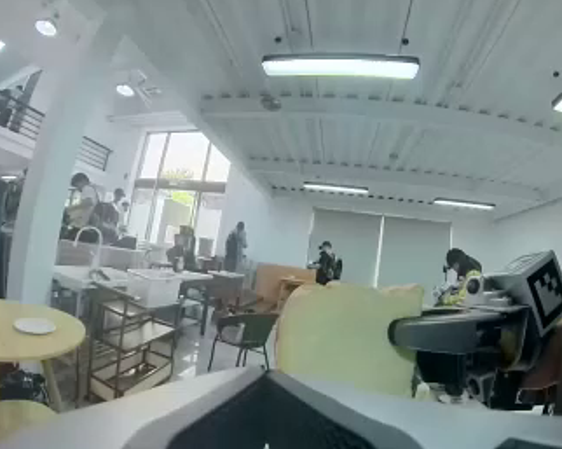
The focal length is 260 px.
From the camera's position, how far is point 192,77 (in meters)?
2.492

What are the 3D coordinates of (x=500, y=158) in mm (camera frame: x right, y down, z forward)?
(3033, -943, 3052)

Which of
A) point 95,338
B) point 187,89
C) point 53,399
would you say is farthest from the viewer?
point 187,89

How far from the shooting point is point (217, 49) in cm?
209.7

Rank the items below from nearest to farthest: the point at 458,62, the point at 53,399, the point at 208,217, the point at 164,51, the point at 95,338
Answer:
the point at 53,399
the point at 95,338
the point at 458,62
the point at 164,51
the point at 208,217

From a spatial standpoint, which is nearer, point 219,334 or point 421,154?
point 219,334

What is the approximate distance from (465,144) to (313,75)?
217.7 centimetres

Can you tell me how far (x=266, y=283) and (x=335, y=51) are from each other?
15.437 ft

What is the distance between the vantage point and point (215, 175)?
15.519ft

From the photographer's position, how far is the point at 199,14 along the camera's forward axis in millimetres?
1709

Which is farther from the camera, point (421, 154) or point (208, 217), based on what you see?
point (208, 217)

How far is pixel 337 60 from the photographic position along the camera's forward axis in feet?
5.506

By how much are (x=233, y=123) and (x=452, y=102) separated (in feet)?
8.581

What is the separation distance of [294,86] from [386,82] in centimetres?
90.5

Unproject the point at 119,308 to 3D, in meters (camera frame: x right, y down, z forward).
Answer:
(-0.945, 0.488, 1.353)

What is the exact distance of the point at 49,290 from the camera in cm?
129.8

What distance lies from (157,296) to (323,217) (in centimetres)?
410.9

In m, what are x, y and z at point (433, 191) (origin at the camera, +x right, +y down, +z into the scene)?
(2.694, -0.601, 4.322)

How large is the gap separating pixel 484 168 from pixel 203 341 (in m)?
4.612

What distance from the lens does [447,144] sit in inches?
120.77

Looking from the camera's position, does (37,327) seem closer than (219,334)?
Yes

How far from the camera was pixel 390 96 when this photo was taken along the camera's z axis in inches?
96.04

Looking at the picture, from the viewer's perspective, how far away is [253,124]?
3428 millimetres
